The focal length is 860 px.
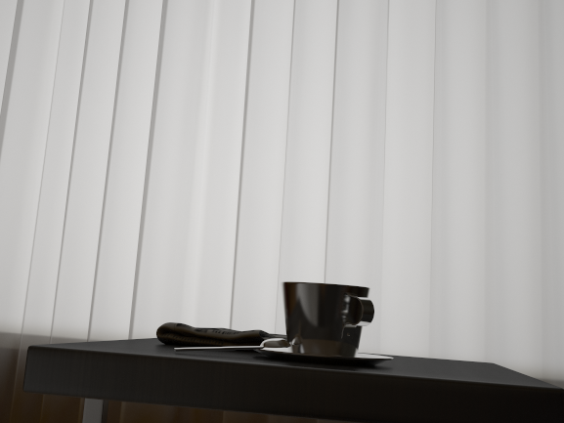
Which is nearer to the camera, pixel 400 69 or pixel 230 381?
pixel 230 381

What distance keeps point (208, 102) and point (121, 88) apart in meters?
0.22

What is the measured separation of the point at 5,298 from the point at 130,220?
366mm

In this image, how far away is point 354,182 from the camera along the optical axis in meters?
1.92

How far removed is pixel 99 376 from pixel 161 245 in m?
1.19

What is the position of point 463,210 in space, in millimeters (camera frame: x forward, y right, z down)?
(1875, 386, -4)

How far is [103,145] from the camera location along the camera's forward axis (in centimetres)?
212

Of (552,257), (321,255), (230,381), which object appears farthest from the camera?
(321,255)

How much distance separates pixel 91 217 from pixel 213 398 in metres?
1.35

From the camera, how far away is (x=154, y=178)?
6.66 feet

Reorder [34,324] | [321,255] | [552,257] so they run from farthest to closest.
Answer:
[34,324], [321,255], [552,257]

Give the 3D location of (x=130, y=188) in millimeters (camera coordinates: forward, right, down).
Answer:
(2080, -366, -56)

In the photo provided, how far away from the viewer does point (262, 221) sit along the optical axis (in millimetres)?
1975

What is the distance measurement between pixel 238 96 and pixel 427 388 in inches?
52.6

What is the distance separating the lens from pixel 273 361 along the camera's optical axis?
865mm

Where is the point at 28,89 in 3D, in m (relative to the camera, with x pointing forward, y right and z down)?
(2.16, -0.65, -0.31)

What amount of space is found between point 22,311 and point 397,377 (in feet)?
5.00

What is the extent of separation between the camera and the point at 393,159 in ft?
6.34

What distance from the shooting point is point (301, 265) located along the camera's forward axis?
6.37 feet

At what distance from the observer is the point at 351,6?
1.97 m

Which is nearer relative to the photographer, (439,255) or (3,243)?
(439,255)

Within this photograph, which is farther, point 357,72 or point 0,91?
point 0,91

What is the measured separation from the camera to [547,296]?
5.79ft
